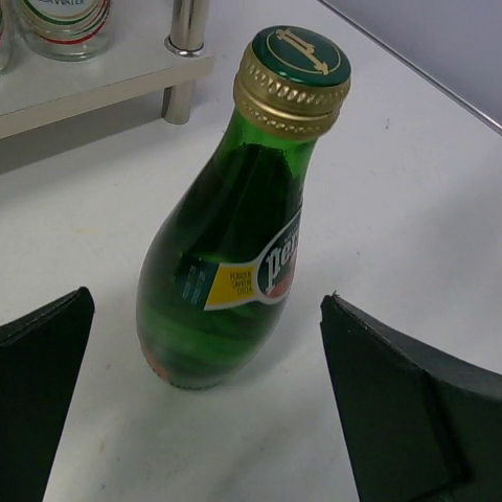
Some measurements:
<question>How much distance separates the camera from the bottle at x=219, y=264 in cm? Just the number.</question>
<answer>13.5</answer>
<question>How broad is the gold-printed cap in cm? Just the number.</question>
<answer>2.6</answer>
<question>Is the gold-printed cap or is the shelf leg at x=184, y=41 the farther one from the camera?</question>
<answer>shelf leg</answer>
